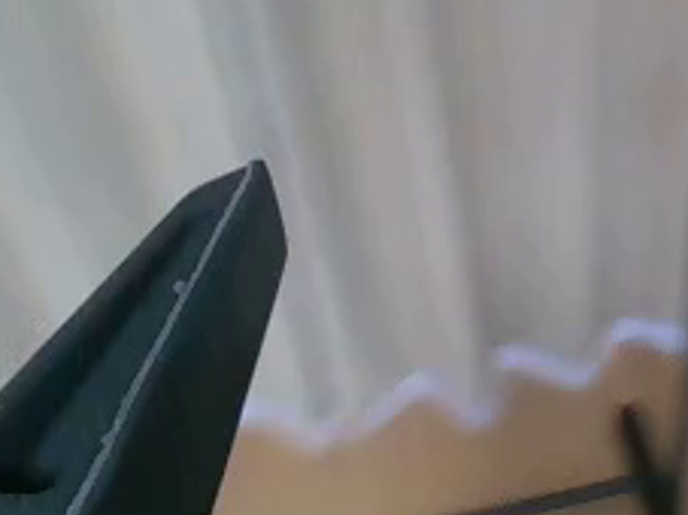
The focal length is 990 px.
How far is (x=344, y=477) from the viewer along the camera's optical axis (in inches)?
54.34

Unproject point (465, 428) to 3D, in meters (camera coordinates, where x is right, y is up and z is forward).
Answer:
(0.174, -0.238, 1.398)

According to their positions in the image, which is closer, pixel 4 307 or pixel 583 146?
pixel 583 146

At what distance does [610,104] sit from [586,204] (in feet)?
0.44

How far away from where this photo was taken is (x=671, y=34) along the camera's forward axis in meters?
1.06

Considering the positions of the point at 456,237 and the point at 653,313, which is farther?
the point at 653,313

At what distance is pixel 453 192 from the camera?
1.11 m

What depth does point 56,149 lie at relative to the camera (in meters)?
1.08

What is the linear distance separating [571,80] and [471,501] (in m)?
0.59

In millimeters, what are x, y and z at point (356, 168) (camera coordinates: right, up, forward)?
(20, 101, 1124)

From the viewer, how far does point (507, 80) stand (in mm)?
1078

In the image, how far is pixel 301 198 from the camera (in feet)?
3.67

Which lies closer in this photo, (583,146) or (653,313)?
(583,146)

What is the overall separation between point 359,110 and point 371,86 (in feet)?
0.12

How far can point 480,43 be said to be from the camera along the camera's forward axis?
104.7cm

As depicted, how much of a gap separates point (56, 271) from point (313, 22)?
416 mm

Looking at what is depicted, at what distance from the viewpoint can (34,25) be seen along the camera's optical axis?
992 mm

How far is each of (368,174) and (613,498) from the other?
540 millimetres

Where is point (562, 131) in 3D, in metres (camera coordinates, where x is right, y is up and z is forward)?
(0.244, 0.142, 1.083)

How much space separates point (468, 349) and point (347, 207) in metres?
0.28

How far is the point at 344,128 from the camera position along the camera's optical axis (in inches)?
42.61
